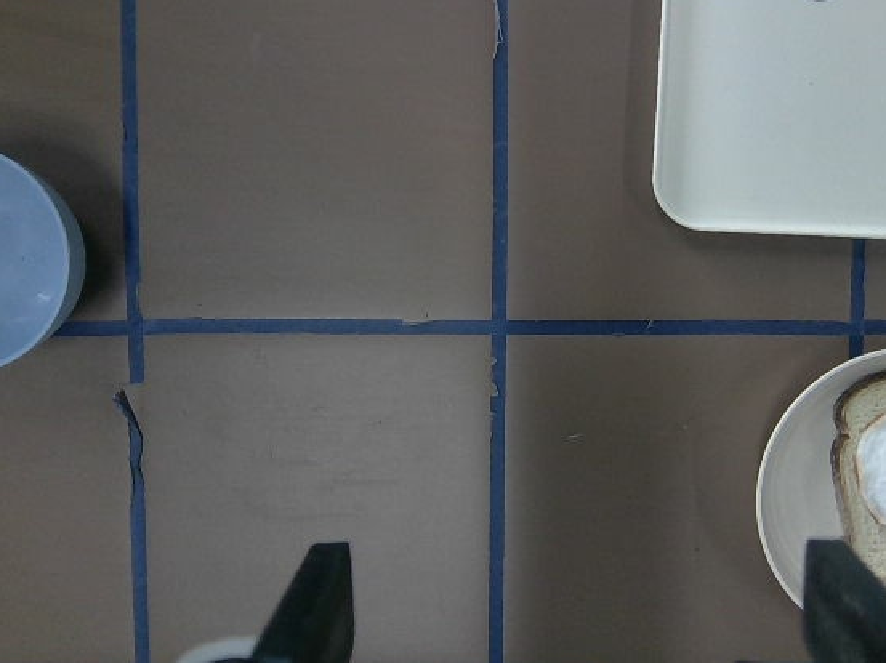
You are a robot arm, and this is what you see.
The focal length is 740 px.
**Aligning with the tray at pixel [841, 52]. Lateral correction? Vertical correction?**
199 millimetres right, 178 millimetres up

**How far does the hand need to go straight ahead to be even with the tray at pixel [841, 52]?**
349 millimetres

